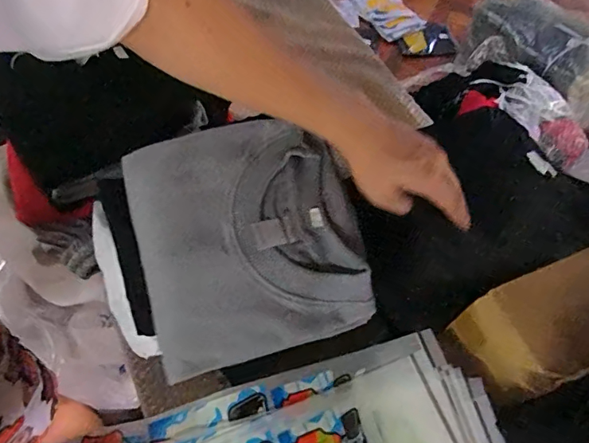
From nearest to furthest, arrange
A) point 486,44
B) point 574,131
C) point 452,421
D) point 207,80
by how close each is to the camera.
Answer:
1. point 207,80
2. point 452,421
3. point 574,131
4. point 486,44

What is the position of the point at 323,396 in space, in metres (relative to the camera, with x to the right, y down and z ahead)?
(0.032, 0.194, 0.507)

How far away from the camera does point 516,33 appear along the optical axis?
161.2cm

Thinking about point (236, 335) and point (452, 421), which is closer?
point (236, 335)

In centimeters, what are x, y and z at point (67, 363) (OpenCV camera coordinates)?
(-38.1, 23.8, 76.6)

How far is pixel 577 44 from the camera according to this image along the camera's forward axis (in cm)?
151.0

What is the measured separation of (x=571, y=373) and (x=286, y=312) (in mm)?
258

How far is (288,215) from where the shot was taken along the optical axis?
41.2 centimetres

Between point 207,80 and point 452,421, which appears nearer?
point 207,80

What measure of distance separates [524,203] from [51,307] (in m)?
0.860

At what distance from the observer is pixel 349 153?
16.30 inches

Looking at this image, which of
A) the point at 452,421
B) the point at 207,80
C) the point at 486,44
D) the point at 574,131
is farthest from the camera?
the point at 486,44

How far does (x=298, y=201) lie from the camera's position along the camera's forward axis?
16.58 inches

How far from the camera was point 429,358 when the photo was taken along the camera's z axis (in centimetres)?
49.0

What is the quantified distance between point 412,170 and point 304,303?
15.3 cm

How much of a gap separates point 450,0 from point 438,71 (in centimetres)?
91.3

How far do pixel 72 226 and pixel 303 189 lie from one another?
0.358 metres

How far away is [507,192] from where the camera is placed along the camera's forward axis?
0.642m

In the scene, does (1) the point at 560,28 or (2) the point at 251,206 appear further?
(1) the point at 560,28

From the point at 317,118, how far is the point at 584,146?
53.59 inches

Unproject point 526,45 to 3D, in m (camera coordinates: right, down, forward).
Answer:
(0.809, -0.612, 1.591)

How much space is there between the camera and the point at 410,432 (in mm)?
479

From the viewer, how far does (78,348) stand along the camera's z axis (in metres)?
0.804
